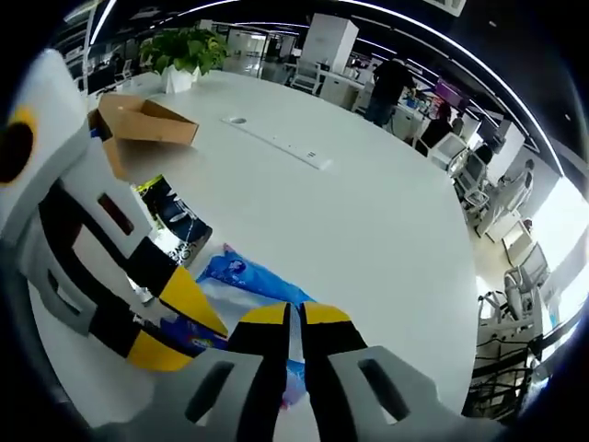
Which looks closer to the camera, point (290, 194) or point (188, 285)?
point (188, 285)

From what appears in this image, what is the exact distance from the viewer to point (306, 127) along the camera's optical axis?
49.9 centimetres

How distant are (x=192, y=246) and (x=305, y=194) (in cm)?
18.2

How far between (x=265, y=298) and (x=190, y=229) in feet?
0.451

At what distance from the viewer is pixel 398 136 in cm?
231.3

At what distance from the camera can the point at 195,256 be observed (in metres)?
0.188

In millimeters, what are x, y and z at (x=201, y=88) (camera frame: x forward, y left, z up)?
(612, 393, 541)

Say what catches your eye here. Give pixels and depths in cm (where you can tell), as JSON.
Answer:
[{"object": "blue packet", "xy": [244, 276], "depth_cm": 13.1}, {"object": "potted plant", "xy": [184, 51]}, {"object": "cardboard shoe box", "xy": [138, 124]}]

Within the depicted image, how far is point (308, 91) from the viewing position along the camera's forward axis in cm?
266.2

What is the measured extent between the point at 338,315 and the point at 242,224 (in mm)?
179

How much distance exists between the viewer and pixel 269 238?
23.3 cm

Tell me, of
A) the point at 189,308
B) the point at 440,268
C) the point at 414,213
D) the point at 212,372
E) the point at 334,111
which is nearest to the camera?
the point at 212,372

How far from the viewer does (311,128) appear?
0.500 meters

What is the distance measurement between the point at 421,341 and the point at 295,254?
8.28 inches

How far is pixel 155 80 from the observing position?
715 mm

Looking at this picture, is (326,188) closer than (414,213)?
Yes

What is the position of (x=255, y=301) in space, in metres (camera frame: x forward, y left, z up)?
(0.125, 0.027, -0.059)

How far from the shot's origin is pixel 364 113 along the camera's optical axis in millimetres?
2368
